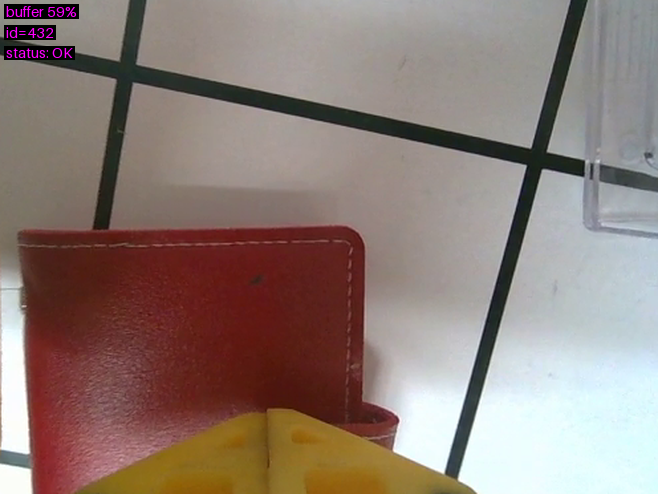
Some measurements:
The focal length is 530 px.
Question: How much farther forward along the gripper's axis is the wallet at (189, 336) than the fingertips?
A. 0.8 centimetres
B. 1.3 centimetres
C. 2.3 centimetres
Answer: C

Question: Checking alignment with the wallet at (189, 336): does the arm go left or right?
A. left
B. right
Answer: A

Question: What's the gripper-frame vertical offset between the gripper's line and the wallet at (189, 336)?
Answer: 0.6 centimetres up

